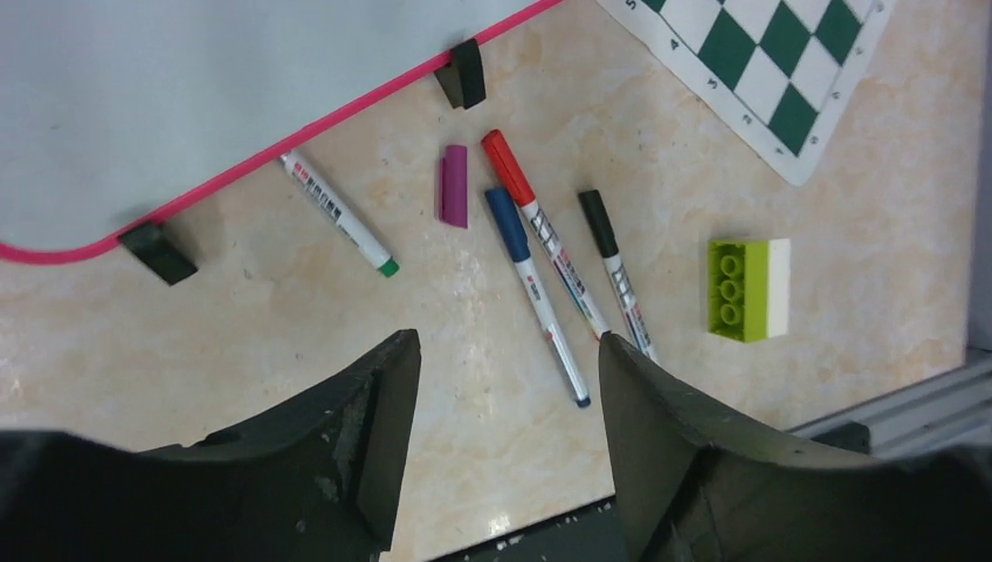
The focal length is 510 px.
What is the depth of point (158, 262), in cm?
19.6
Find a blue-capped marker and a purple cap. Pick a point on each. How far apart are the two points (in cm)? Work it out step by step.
Blue-capped marker: at (497, 196), depth ≈ 26.5 cm
Purple cap: at (453, 211), depth ≈ 25.8 cm
Gap in the image plane ≈ 2.4 cm
Depth gap = 26.5 - 25.8 = 0.7 cm
Total distance = sqrt(gap in the image plane^2 + depth gap^2) = sqrt(2.4^2 + 0.7^2) = 2.5 cm
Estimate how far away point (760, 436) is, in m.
0.084
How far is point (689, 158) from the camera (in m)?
0.320
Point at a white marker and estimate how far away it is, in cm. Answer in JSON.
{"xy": [297, 166], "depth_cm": 22.9}
